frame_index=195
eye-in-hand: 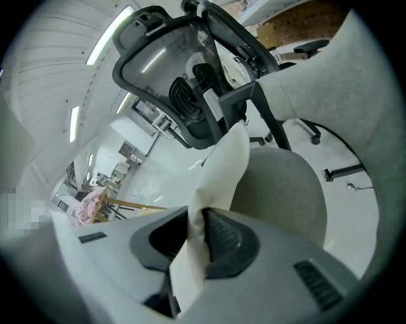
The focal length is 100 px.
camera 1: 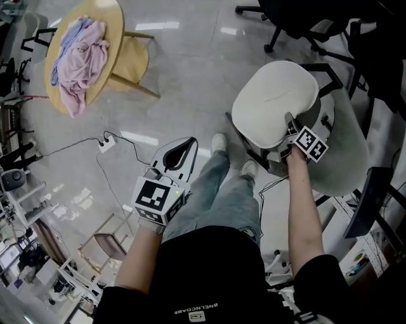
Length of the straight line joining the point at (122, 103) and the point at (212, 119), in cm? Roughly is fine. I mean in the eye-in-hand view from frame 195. 487 centimetres
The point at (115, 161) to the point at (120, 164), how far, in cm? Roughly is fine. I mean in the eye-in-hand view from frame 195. 31 centimetres
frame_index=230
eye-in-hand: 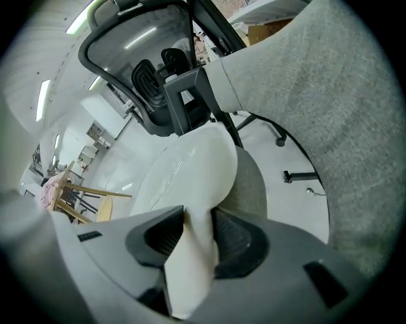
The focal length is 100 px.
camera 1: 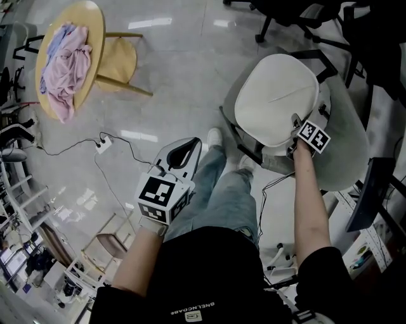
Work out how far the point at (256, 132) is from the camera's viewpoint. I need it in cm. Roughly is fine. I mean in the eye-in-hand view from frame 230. 73 centimetres
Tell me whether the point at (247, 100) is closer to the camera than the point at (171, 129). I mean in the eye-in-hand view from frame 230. Yes
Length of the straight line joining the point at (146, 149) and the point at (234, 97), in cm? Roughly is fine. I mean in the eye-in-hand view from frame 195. 505 centimetres
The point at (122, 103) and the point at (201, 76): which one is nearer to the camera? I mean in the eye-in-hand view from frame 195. The point at (201, 76)
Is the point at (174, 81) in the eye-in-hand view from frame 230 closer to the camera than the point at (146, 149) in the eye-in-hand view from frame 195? Yes
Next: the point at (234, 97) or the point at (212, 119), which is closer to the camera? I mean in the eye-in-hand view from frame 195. The point at (234, 97)
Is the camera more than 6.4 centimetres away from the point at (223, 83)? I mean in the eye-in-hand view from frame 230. Yes
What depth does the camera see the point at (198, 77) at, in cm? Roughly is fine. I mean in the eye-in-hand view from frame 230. 16 centimetres
